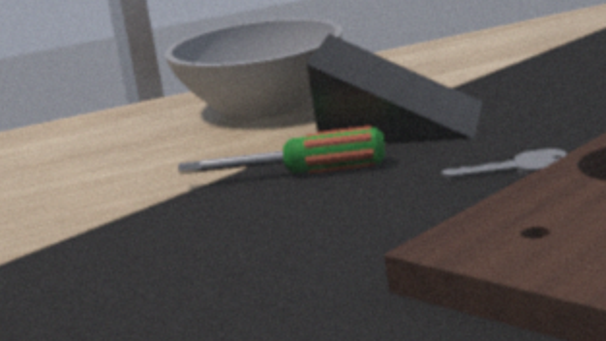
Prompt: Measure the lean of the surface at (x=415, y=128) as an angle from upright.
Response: 0 degrees

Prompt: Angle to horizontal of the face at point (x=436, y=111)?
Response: 29 degrees

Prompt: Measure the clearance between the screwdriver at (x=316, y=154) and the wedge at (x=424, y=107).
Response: 1.8 cm

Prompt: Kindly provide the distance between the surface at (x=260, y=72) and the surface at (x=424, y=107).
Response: 8.7 cm

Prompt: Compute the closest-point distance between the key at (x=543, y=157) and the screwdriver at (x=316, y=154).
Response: 3.3 cm

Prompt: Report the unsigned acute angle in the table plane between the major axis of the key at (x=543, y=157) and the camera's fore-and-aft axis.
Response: 86 degrees

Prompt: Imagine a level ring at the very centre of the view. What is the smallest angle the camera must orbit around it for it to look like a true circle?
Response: 71 degrees

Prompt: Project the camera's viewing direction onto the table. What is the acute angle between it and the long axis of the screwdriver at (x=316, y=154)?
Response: 85 degrees

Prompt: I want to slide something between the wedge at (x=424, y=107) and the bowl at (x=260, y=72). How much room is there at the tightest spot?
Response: 0.5 cm

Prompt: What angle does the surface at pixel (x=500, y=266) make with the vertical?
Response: 90 degrees

